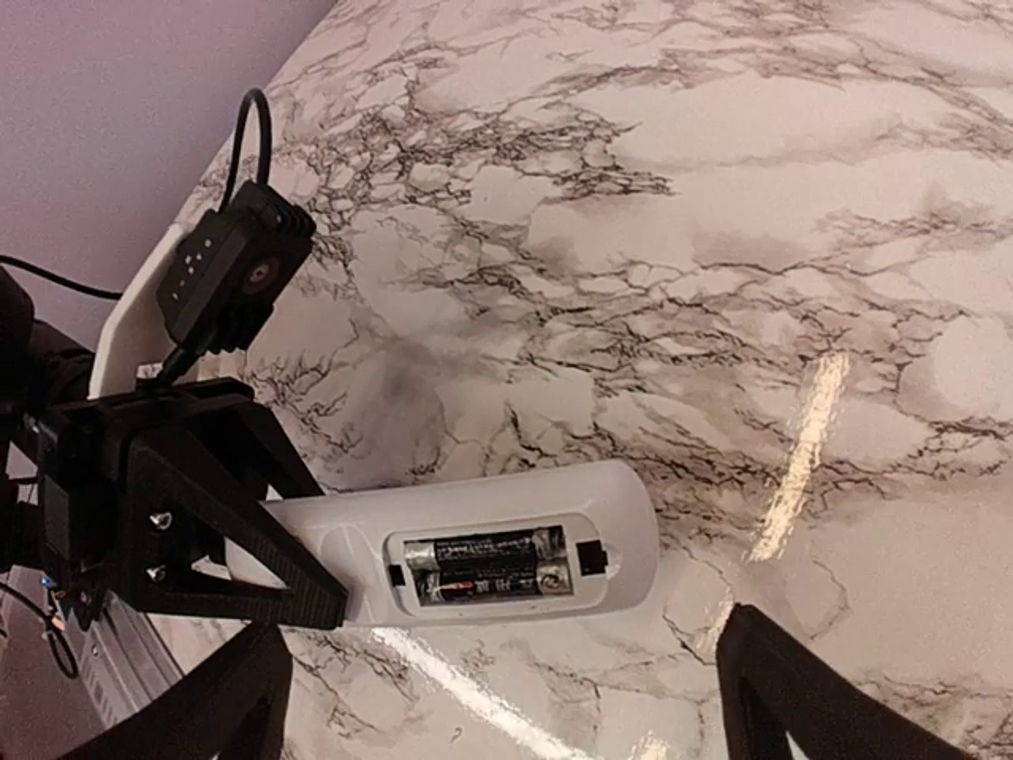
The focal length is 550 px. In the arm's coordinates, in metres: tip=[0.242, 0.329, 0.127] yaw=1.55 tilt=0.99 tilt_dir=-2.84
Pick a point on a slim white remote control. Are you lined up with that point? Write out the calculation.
Slim white remote control: at (475, 554)
Spot straight below the gripper: (633, 630)
Offset right in the picture ≈ -0.024 m
Offset up in the picture ≈ 0.023 m
Picture right, in the arm's axes = (cos(yaw), sin(yaw)) = (cos(1.55), sin(1.55)) = (0.021, 1.000)
Picture up, in the arm's axes = (-sin(yaw), cos(yaw)) = (-1.000, 0.021)
Move = offset right * picture right + offset up * picture up = -0.024 * (0.021, 1.000) + 0.023 * (-1.000, 0.021) = (-0.024, -0.024) m
Target = tip + move = (0.242, 0.329) + (-0.024, -0.024) = (0.218, 0.305) m
Length of the move = sqrt((-0.024)^2 + (-0.024)^2) = 0.034 m
Lined up (within 0.02 m)? 0.034 >= 0.02, so no
